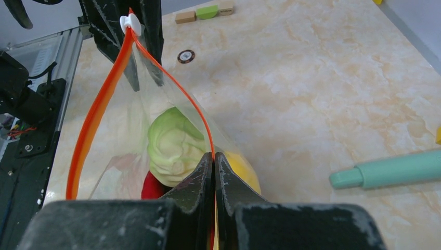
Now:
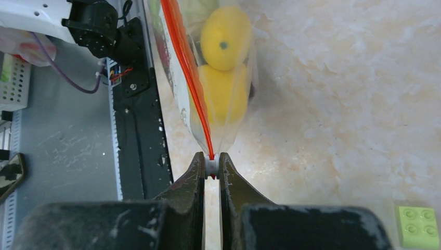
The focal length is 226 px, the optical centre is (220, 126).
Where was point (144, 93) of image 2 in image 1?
[38, 157]
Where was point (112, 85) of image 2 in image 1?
[10, 140]
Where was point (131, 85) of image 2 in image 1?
[27, 146]
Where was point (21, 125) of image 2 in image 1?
out of view
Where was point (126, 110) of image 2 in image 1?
[10, 173]
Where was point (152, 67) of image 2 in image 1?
[58, 131]
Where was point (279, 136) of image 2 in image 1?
hidden
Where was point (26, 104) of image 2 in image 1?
out of view
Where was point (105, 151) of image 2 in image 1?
out of view
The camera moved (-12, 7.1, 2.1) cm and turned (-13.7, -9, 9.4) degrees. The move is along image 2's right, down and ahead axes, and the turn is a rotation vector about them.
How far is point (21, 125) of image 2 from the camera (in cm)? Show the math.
Match in image 1: out of view, so can't triangulate
Depth by eye ≈ 64.3 cm
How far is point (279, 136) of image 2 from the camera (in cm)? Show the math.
Match in image 1: hidden, so can't triangulate
Depth by eye ≈ 35.1 cm
